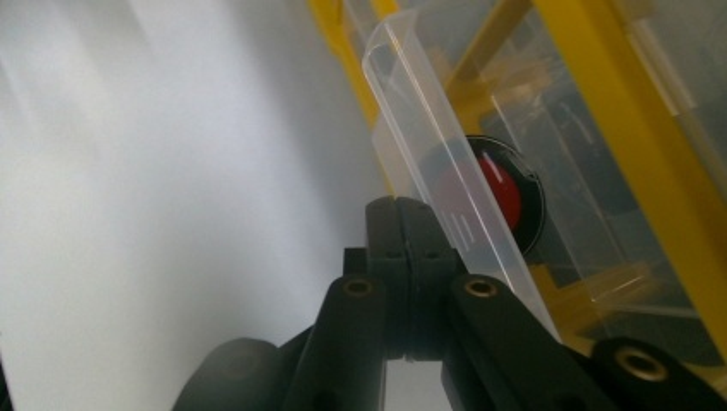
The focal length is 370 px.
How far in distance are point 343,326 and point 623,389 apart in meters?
0.04

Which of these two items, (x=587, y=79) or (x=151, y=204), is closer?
(x=587, y=79)

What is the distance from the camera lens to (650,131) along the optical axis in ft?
0.28

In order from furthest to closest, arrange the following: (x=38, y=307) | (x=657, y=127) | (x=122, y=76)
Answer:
(x=122, y=76) → (x=38, y=307) → (x=657, y=127)

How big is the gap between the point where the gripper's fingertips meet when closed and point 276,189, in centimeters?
19.2

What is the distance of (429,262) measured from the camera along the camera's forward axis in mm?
82

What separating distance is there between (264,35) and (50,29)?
0.549ft

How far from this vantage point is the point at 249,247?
27.9cm

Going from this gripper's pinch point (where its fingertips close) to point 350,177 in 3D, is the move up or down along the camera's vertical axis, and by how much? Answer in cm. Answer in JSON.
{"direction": "up", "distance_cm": 3.1}

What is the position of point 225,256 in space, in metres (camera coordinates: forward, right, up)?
(0.276, -0.101, -0.037)

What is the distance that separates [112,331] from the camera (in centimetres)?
25.9

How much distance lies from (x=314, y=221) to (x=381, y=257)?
20.6cm

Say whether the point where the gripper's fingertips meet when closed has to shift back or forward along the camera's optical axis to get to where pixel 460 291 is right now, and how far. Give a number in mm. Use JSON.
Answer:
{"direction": "back", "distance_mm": 40}

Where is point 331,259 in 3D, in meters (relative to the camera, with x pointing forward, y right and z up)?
(0.282, -0.023, -0.040)

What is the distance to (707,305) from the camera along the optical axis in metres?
0.08

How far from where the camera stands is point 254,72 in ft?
1.00

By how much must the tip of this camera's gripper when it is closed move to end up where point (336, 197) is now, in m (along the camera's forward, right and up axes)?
(0.179, -0.028, 0.015)

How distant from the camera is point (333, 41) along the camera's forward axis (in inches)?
11.52

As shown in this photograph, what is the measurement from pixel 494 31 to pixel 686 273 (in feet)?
0.31

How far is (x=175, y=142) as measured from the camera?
0.944 ft

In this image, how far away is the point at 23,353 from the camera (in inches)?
9.89

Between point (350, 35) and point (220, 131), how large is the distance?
0.13 m

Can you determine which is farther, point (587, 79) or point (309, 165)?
point (309, 165)

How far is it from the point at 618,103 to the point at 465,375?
0.07 m

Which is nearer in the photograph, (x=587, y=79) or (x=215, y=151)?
(x=587, y=79)

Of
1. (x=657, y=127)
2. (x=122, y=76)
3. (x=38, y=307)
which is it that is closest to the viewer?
(x=657, y=127)

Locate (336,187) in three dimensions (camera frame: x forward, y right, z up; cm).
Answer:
(29.3, -1.9, 1.5)
